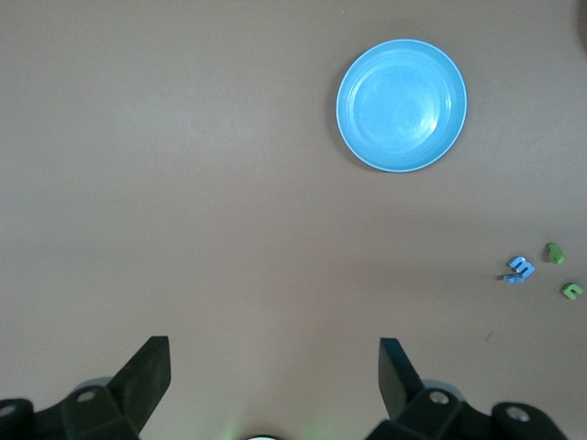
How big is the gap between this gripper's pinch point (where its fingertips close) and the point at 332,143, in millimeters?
473

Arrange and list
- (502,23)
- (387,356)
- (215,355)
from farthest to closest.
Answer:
(215,355) → (502,23) → (387,356)

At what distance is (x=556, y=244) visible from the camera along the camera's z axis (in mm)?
587

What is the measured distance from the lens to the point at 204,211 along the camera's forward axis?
0.624m

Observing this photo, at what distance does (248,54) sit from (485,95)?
1.268ft

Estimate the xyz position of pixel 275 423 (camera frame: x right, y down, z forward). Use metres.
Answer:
(-0.040, 0.384, 0.681)

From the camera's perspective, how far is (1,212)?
65.0 centimetres

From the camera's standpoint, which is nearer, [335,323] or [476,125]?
[476,125]

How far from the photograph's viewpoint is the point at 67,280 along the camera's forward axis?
0.663 m

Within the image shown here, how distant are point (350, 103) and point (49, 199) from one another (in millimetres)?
559

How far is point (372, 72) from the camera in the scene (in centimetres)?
55.9

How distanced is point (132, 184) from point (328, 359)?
47.4 centimetres

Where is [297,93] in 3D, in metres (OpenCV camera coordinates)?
(0.002, -0.213, 0.580)

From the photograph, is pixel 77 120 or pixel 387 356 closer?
pixel 387 356

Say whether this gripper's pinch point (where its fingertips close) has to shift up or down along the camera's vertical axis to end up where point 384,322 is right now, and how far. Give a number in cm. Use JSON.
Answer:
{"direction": "down", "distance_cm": 11.3}

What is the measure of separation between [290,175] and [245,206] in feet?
0.311

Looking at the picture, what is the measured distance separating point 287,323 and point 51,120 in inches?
21.60

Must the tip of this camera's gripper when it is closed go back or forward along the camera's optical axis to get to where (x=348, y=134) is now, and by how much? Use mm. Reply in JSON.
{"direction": "forward", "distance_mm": 404}

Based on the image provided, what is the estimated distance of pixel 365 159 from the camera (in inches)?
22.40

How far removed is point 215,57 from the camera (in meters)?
0.580

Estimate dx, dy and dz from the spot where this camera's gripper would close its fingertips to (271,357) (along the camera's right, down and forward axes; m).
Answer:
(-0.035, 0.185, 0.495)

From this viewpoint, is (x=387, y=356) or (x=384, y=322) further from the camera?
(x=384, y=322)

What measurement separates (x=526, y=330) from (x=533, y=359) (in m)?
0.058

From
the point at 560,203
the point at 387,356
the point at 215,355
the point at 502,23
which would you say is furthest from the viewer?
the point at 215,355

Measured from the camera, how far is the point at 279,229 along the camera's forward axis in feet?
2.033

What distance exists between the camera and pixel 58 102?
0.610 meters

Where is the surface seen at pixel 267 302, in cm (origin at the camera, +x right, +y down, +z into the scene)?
(-5.3, 14.1, 64.3)
